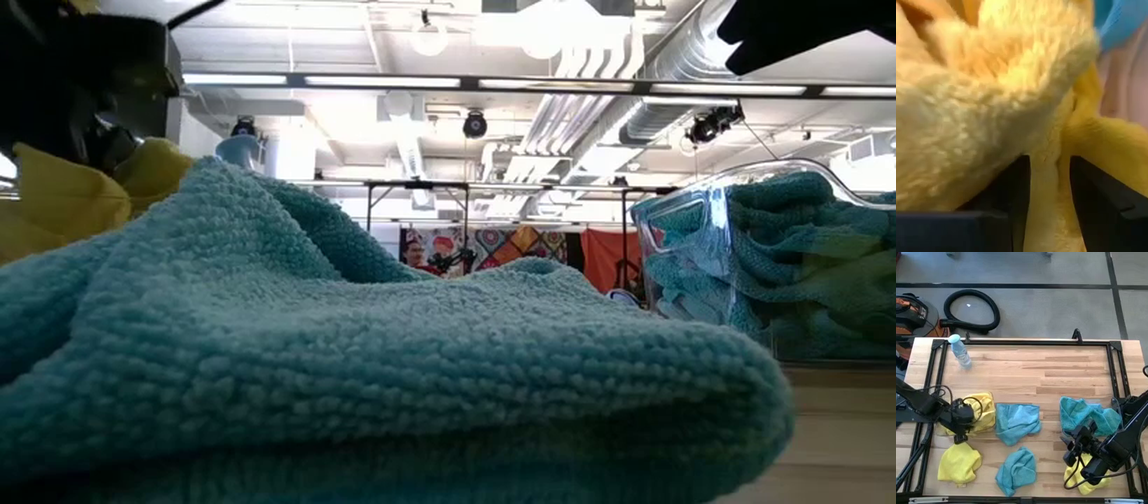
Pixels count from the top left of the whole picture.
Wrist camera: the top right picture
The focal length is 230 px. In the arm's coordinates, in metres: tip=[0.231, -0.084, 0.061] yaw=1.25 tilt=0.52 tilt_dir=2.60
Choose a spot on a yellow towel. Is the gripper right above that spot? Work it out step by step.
Yellow towel: pixel (946, 120)
Where the gripper would land: (1033, 166)
Offset right in the picture ≈ -0.041 m
Offset up in the picture ≈ 0.016 m
Picture right, in the arm's axes = (cos(yaw), sin(yaw)) = (cos(1.25), sin(1.25)) = (0.315, 0.949)
Picture up, in the arm's axes = (-sin(yaw), cos(yaw)) = (-0.949, 0.315)
Move = offset right × picture right + offset up × picture up = -0.041 × (0.315, 0.949) + 0.016 × (-0.949, 0.315) = (-0.028, -0.034) m
Target = tip + move = (0.231, -0.084) + (-0.028, -0.034) = (0.203, -0.118) m
Distance to move = √((-0.028)² + (-0.034)²) = 0.044 m
Lined up (within 0.02 m)? 0.044 ≥ 0.02, so no
